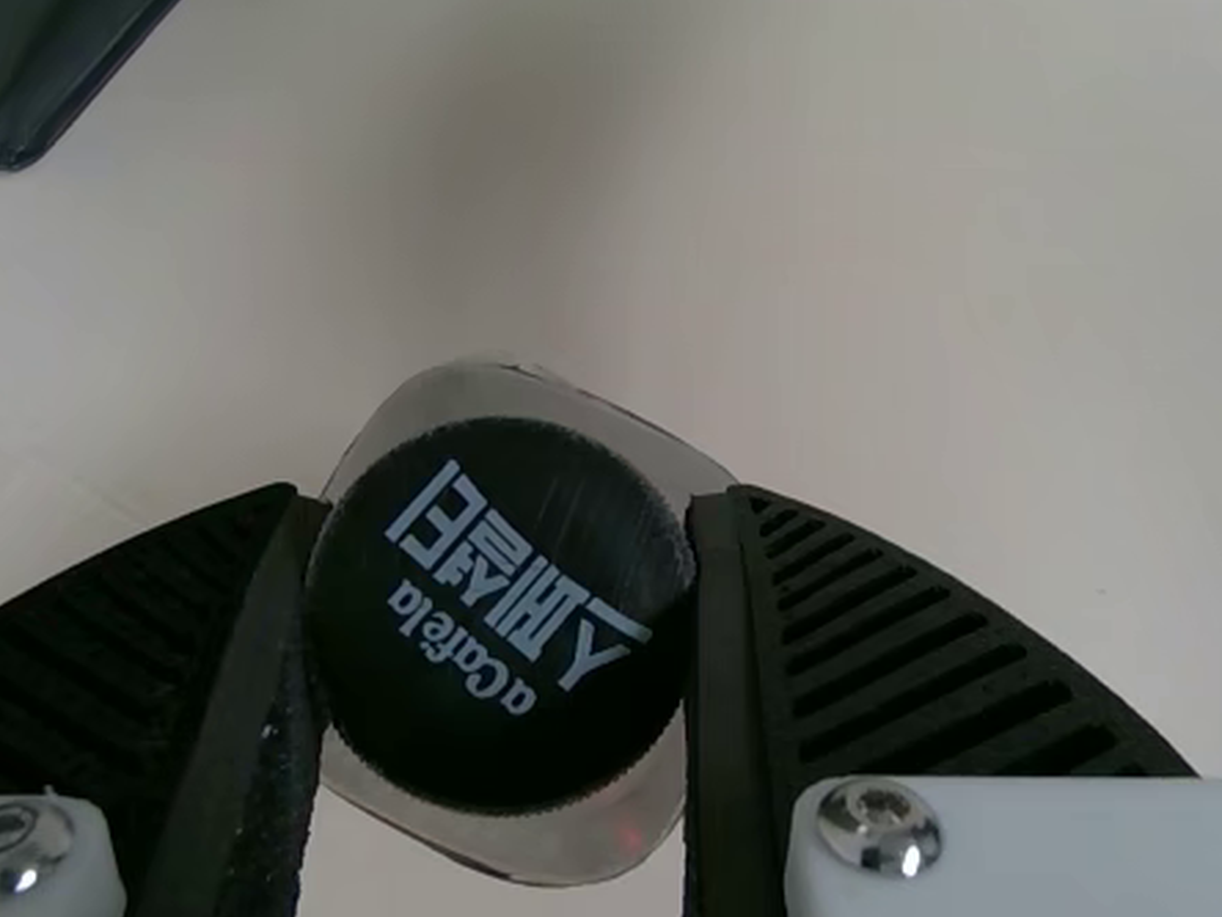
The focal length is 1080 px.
Input: For my lab report, what is the width of the black cap @ x=505, y=571?
(A) 5 cm (B) 4 cm (C) 8 cm
Output: (B) 4 cm
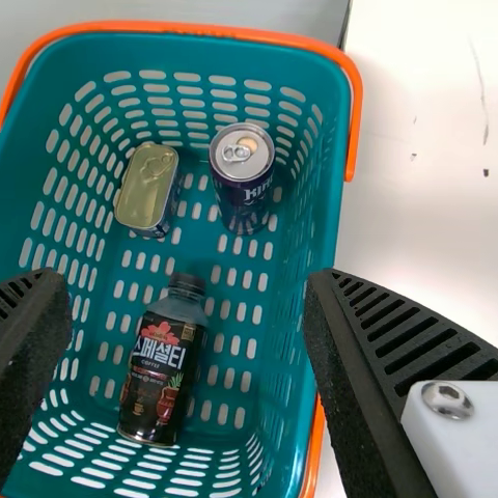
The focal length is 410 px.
Input: For my lab report, what is the width of the purple can @ x=241, y=153?
(A) 16 cm (B) 28 cm (C) 9 cm (D) 5 cm
Output: (D) 5 cm
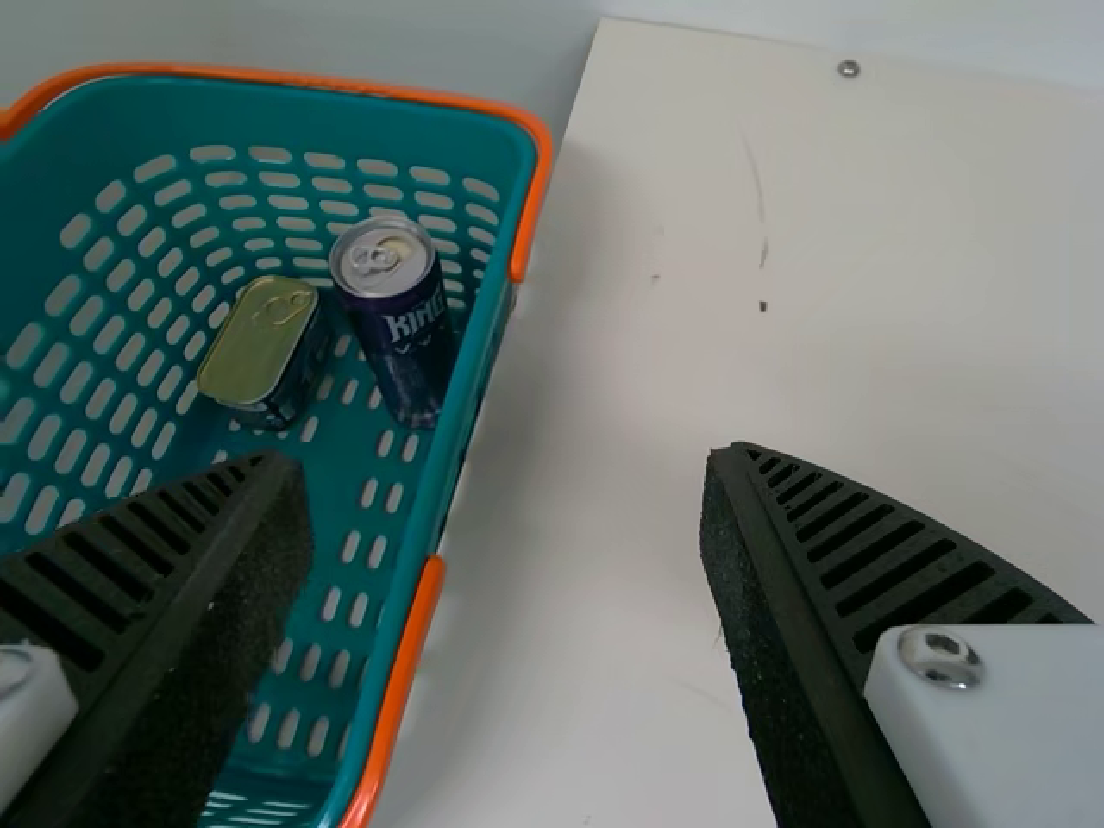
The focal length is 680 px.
Input: For my lab report, what is the width of the blue can @ x=385, y=266? Round it.
Output: 5 cm
